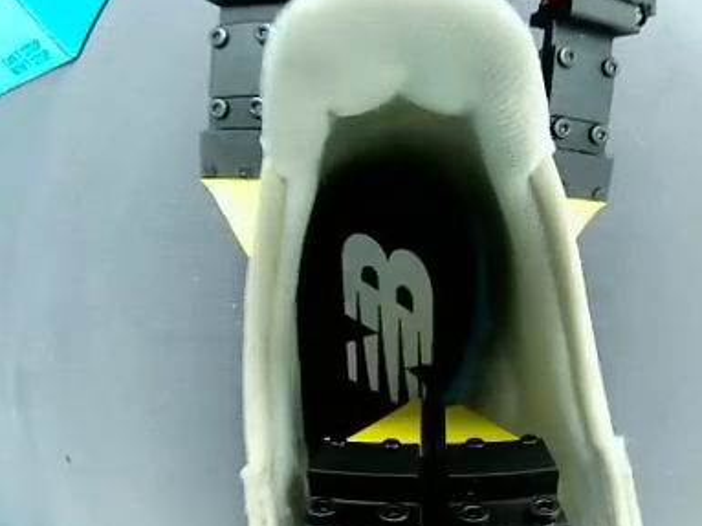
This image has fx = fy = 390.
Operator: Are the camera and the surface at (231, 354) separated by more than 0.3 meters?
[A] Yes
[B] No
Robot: B
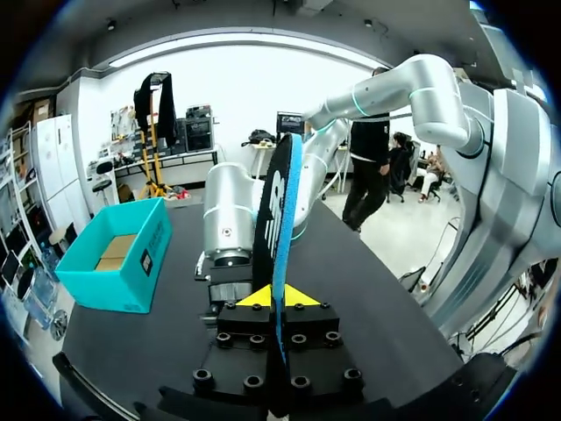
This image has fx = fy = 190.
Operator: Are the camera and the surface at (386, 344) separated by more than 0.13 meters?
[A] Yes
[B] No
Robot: A
